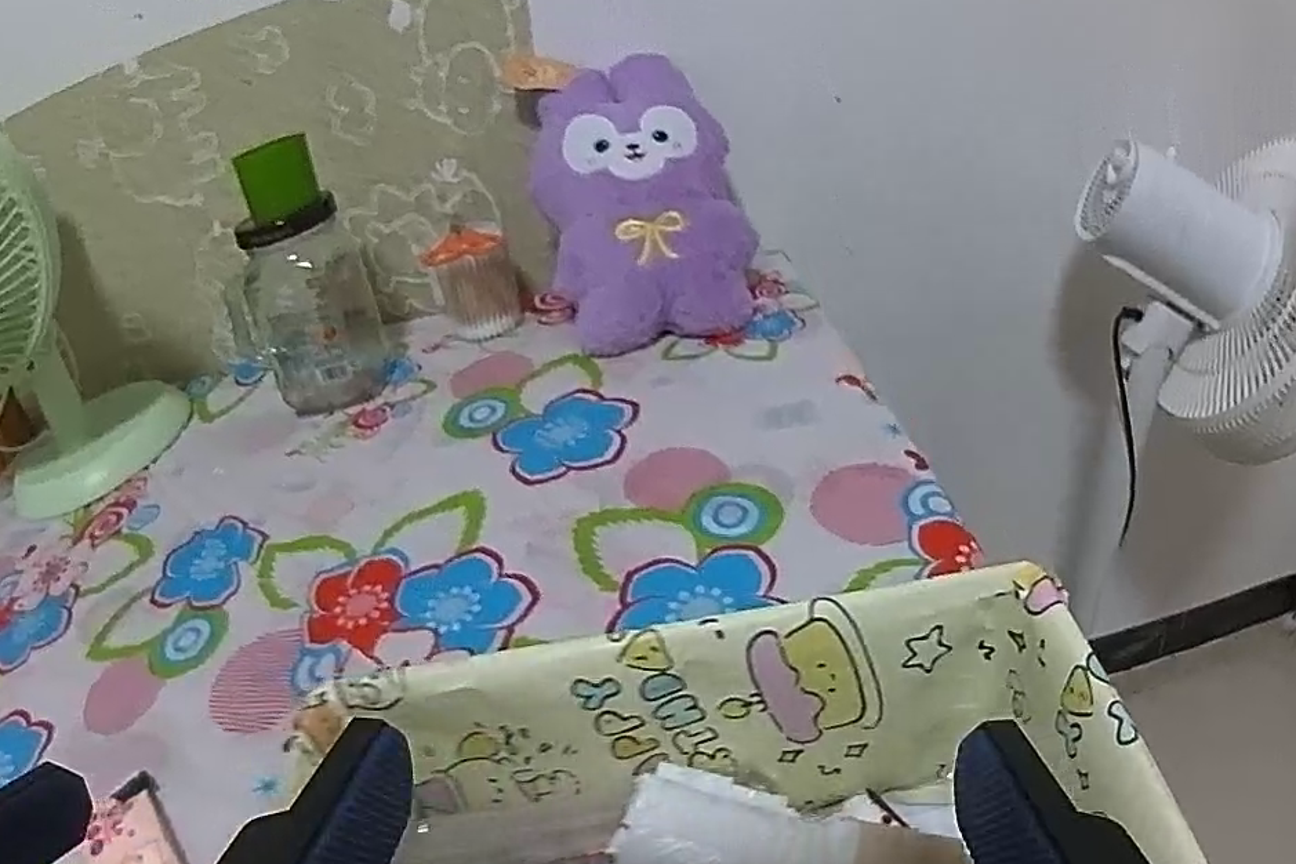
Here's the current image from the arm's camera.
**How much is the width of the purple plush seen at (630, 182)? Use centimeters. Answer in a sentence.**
The width of the purple plush seen at (630, 182) is 12.1 cm.

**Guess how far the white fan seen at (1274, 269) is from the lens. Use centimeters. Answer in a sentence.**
From where the picture was taken, the white fan seen at (1274, 269) is about 51.6 cm away.

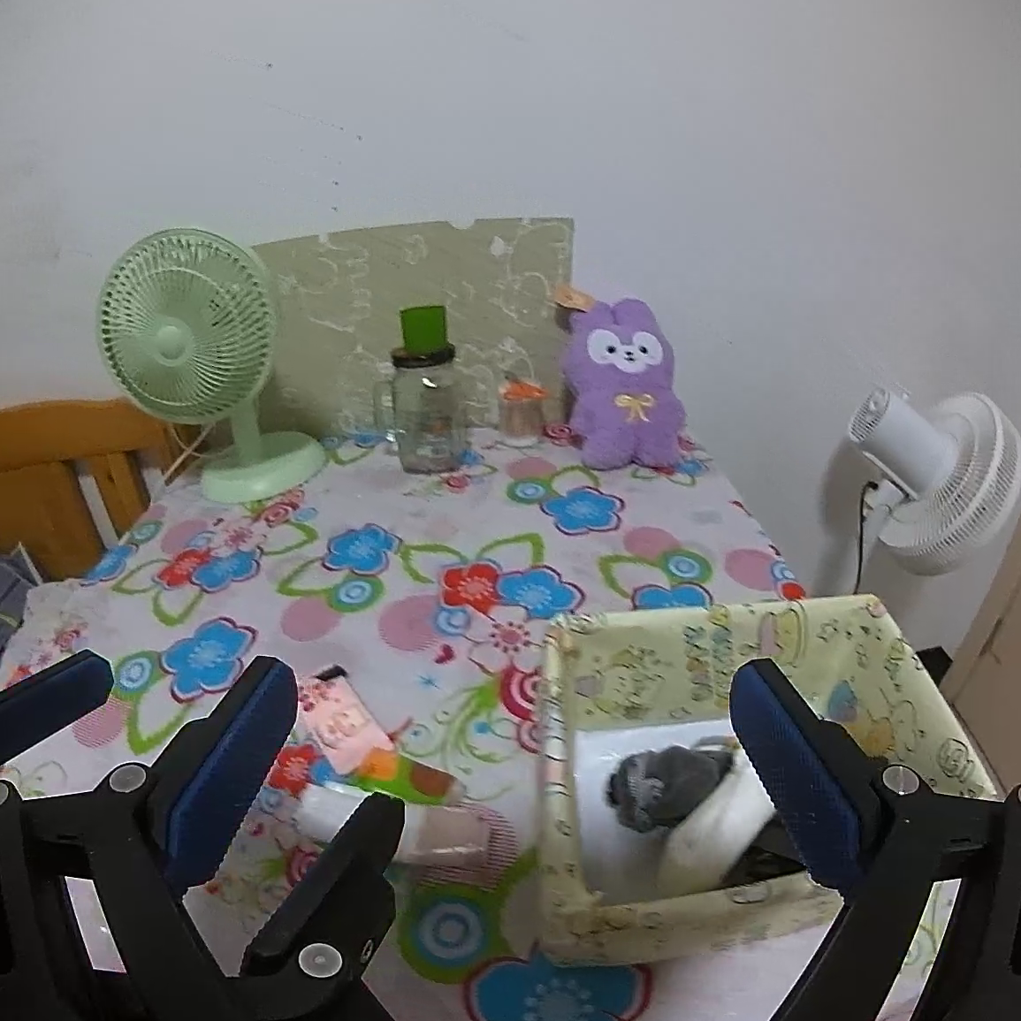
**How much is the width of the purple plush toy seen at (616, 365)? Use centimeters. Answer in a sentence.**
The width of the purple plush toy seen at (616, 365) is 11.7 cm.

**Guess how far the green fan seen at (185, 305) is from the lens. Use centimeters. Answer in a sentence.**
From where the picture was taken, the green fan seen at (185, 305) is about 43.1 cm away.

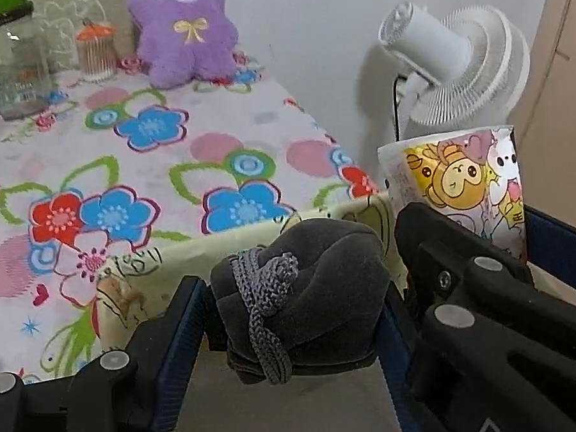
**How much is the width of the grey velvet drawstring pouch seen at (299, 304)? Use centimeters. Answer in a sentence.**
The width of the grey velvet drawstring pouch seen at (299, 304) is 4.7 cm.

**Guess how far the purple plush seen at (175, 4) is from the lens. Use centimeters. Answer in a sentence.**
From where the picture was taken, the purple plush seen at (175, 4) is about 45.8 cm away.

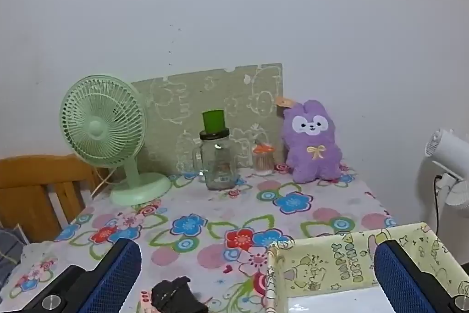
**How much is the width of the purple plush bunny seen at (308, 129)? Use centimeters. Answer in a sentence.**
The width of the purple plush bunny seen at (308, 129) is 12.1 cm.

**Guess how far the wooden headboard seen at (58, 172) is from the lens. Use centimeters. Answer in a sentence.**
From where the picture was taken, the wooden headboard seen at (58, 172) is about 76.8 cm away.

